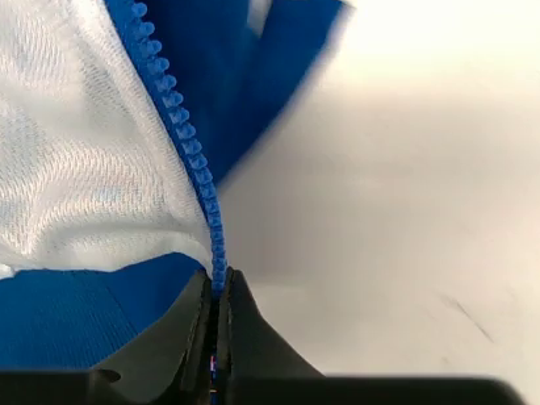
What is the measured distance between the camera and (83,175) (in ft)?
0.50

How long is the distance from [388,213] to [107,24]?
0.521 feet

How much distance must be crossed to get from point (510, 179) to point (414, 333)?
0.09m

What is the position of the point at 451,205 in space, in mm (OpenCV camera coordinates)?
(85, 2, 245)

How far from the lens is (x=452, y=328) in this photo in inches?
10.50

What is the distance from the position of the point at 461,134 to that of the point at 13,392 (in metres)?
0.23

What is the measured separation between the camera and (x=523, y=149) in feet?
0.77

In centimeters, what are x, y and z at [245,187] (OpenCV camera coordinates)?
(-1.2, -0.7, 24.5)

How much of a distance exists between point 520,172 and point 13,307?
220mm

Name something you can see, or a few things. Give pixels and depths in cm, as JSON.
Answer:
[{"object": "zip", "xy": [157, 72], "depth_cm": 12.6}]

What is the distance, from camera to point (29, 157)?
0.15 metres

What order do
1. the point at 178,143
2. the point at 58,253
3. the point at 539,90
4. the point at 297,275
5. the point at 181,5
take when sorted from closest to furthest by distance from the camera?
the point at 178,143
the point at 58,253
the point at 181,5
the point at 539,90
the point at 297,275

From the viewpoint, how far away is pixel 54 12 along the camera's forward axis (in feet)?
0.46

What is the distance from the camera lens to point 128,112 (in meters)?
0.14

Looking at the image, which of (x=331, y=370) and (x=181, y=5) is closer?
(x=181, y=5)

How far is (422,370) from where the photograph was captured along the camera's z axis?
27.6 centimetres

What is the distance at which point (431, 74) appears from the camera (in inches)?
8.90

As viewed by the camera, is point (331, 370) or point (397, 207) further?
point (331, 370)
